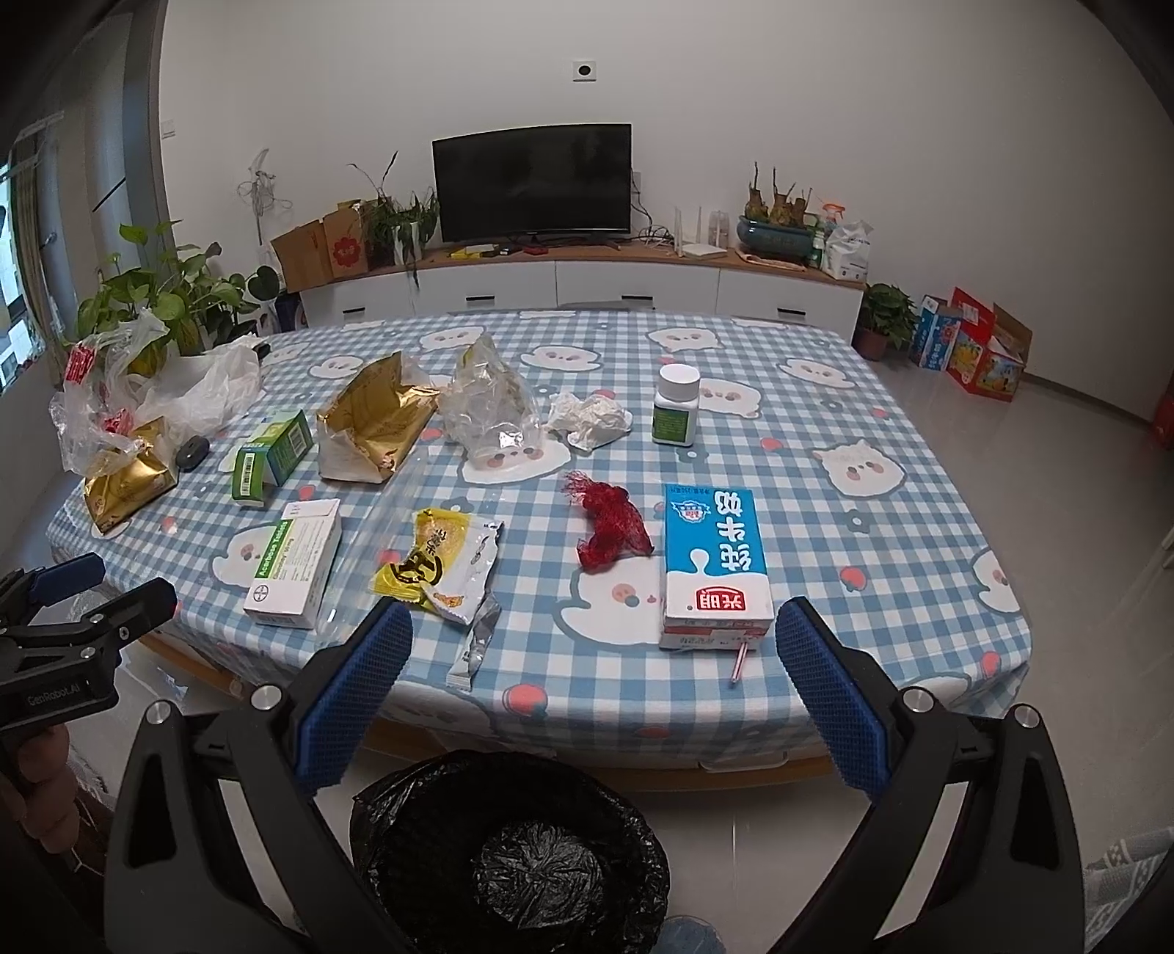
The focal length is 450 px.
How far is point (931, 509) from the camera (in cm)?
35.4
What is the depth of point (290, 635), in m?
0.26
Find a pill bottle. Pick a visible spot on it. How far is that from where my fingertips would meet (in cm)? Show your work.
Where the fingertips would meet: at (602, 602), depth ≈ 12.9 cm
Pill bottle: at (679, 382), depth ≈ 38.4 cm
Forward = object depth - fingertip depth = 38.4 - 12.9 = 25.5 cm
Right of the fingertips ≈ 6.8 cm
Down from the fingertips ≈ -11.9 cm
Distance = √(forward² + right² + down²) = √(25.5² + 6.8² + (-11.9)²) = 28.9 cm
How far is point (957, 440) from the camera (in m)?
1.25
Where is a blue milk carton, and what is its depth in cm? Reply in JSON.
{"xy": [719, 604], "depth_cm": 24.6}
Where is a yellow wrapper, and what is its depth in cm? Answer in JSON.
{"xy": [368, 428], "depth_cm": 41.7}
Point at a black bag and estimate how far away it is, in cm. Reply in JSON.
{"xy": [511, 853], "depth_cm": 47.3}
